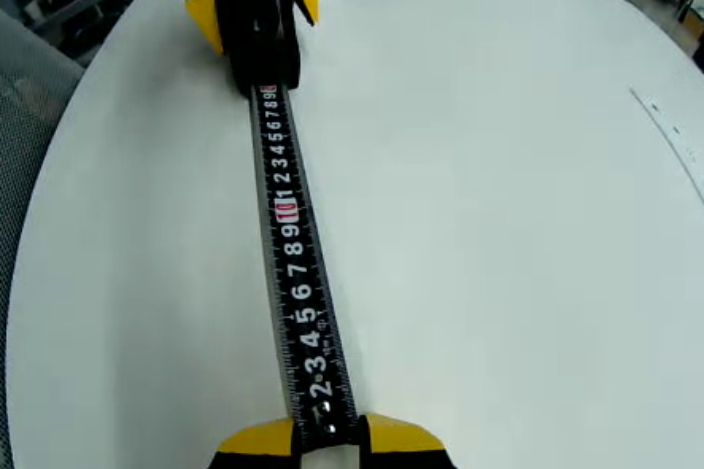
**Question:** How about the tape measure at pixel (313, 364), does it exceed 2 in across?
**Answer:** no

